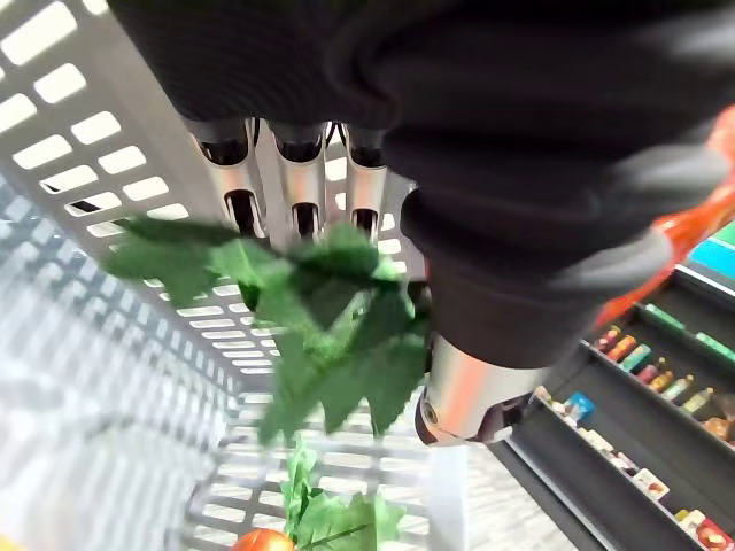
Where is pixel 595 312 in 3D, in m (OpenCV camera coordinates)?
(0.058, 0.007, 0.091)

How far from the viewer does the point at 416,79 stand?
0.212ft

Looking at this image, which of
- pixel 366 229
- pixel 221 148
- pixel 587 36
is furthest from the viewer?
pixel 366 229

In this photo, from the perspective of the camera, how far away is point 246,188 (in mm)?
141

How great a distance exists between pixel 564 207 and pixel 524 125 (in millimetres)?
17

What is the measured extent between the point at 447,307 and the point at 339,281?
67 millimetres

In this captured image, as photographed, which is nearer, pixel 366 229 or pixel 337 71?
pixel 337 71

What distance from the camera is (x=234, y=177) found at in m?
0.132

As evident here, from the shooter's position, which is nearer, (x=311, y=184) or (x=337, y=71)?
(x=337, y=71)

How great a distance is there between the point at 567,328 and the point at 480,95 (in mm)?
63

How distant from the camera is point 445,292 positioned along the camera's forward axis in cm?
9.6

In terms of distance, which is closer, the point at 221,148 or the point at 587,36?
the point at 587,36

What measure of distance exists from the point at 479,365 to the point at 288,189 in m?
0.104

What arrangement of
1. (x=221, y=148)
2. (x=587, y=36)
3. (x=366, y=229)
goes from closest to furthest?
(x=587, y=36), (x=221, y=148), (x=366, y=229)

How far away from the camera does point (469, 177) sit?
71 millimetres

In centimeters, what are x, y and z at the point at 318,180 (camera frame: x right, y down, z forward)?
(-2.4, -4.5, 14.6)

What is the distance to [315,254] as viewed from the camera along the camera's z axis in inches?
6.16

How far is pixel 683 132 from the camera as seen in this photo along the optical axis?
0.057 metres

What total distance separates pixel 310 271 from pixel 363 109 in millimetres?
89

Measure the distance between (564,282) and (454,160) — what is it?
3.5cm

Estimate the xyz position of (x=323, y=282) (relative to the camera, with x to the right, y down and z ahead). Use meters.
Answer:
(-0.024, -0.002, 0.156)

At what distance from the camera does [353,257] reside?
15.5cm

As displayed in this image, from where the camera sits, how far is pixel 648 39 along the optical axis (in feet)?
0.164
